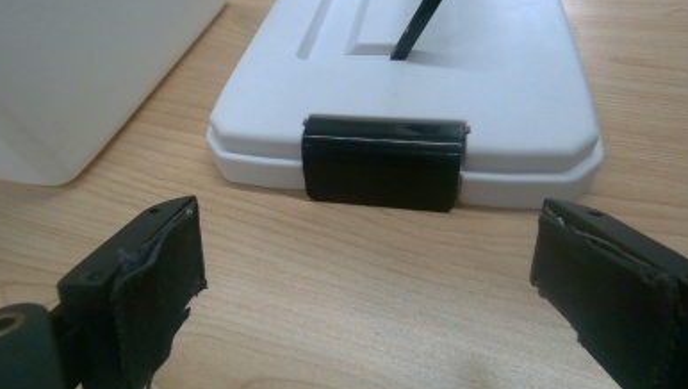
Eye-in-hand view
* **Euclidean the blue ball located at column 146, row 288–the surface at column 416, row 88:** Not in frame
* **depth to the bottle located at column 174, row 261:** Not in frame
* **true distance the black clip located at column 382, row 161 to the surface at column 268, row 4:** 221 millimetres
